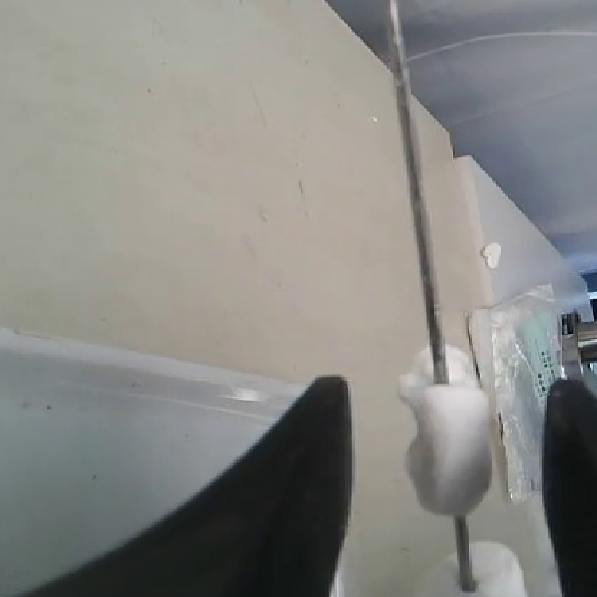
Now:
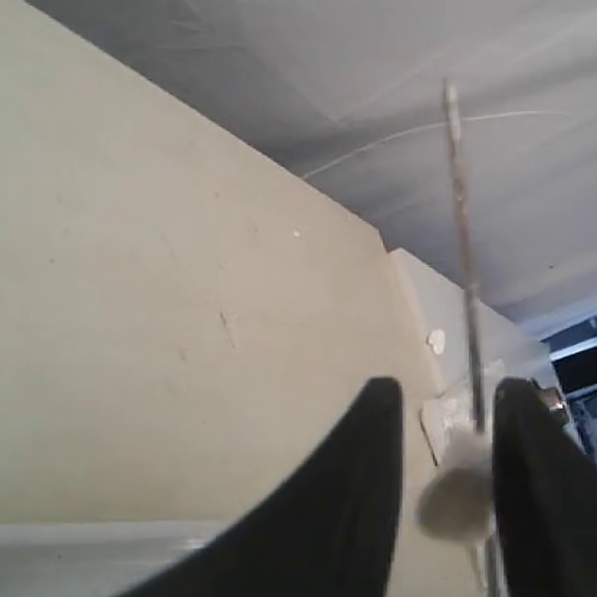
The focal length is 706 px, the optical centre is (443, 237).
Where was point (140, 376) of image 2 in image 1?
[221, 226]
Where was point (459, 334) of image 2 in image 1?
[512, 253]
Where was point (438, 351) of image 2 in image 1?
[491, 265]
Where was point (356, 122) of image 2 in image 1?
[447, 17]
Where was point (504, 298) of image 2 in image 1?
[557, 228]
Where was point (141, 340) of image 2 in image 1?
[226, 191]
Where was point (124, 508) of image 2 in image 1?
[197, 349]
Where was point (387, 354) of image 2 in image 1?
[443, 258]
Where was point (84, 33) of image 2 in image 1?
out of view
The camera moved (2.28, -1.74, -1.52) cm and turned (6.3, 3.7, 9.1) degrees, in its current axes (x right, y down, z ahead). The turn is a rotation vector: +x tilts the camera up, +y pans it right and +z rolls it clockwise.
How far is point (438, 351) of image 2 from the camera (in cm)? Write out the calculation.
Match in image 1: (491, 265)
Lens distortion: small
Corrected for the turn = (491, 265) rotated by (-6.3, -3.7, -9.1) degrees = (456, 339)
Disparity in x = 456 - 438 = 18 px
Pixels from centre = 456 - 443 = 13 px
Depth = (focal length * move right - pixels from centre * move ahead) / disparity = (706 * 2.28 - 13 * (-1.52)) / 18 = (1609.68 - (-19.76)) / 18 = 1629.44 / 18 = 90.5 cm
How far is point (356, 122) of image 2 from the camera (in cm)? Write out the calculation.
Match in image 1: (447, 17)
Lens distortion: small
Corrected for the turn = (447, 17) rotated by (-6.3, -3.7, -9.1) degrees = (374, 104)
Disparity in x = 374 - 356 = 18 px
Pixels from centre = 374 - 443 = -69 px
Depth = (focal length * move right - pixels from centre * move ahead) / disparity = (706 * 2.28 - (-69) * (-1.52)) / 18 = (1609.68 - 104.88) / 18 = 1504.8 / 18 = 83.6 cm
